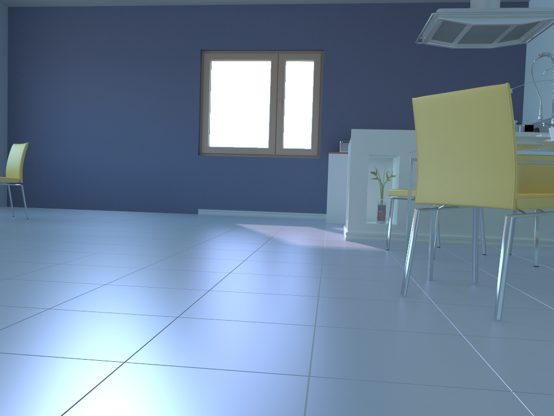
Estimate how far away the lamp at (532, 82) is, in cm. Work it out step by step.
Edge pixels: (510, 92), (551, 79)
Real size ≈ 41.7 cm
Size in pixels = √((551 − 510)² + (92 − 79)²) = 43 px
Focal length ≈ 480 px
Distance from the camera = focal length × real size ÷ size in pixels = 480 × 41.7 ÷ 43 = 465.5 cm
